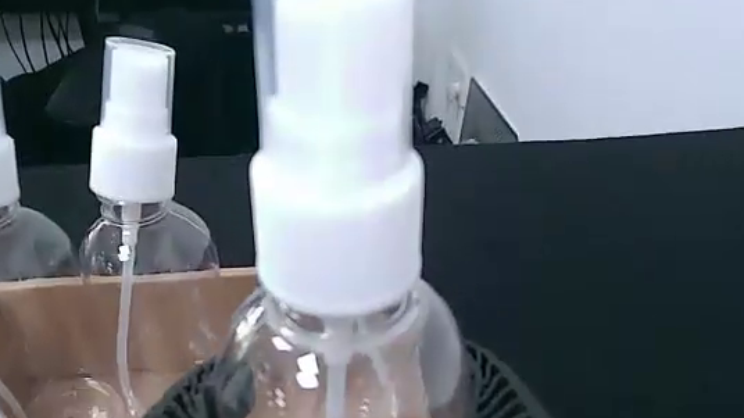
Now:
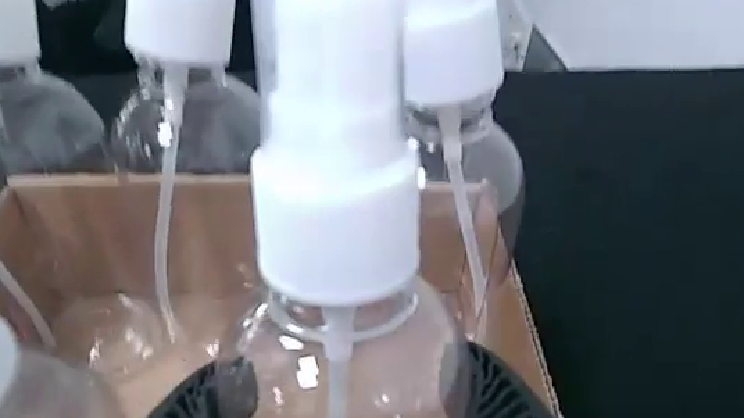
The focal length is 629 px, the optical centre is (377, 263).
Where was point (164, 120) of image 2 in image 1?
[123, 244]
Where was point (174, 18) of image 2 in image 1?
[128, 170]
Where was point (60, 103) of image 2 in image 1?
[36, 229]
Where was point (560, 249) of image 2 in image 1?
[474, 312]
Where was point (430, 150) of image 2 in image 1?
hidden
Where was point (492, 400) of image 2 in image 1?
on the gripper
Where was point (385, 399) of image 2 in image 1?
moved
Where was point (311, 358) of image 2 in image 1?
moved
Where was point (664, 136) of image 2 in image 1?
[565, 205]
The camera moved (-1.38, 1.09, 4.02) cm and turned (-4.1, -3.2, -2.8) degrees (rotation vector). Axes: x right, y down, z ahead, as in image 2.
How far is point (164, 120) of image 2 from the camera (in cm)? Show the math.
Match in image 1: (123, 244)
Lens distortion: small
Corrected for the turn = (123, 244) rotated by (4.1, 3.2, 2.8) degrees = (164, 188)
Shift in y = 188 - 120 = 68 px
Pixels from centre = 188 - 263 = -75 px
Depth = (focal length · move down - pixels from centre · move ahead) / shift = (629 · 1.09 - (-75) · 4.02) / 68 = (685.61 - (-301.5)) / 68 = 987.11 / 68 = 14.5 cm
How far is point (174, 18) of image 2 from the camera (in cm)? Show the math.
Match in image 1: (128, 170)
Lens distortion: small
Corrected for the turn = (128, 170) rotated by (4.1, 3.2, 2.8) degrees = (171, 115)
Shift in y = 115 - 18 = 97 px
Pixels from centre = 115 - 263 = -148 px
Depth = (focal length · move down - pixels from centre · move ahead) / shift = (629 · 1.09 - (-148) · 4.02) / 97 = (685.61 - (-594.96)) / 97 = 1280.57 / 97 = 13.2 cm
